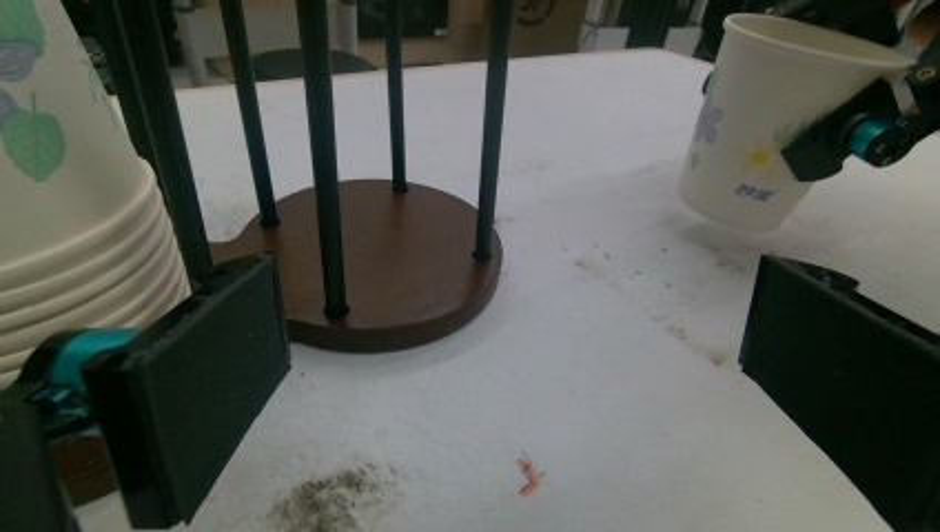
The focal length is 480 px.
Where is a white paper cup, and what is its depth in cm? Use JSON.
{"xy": [794, 67], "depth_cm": 18.4}
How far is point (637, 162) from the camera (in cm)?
32.4
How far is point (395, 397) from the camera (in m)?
0.151
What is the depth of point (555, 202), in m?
0.266
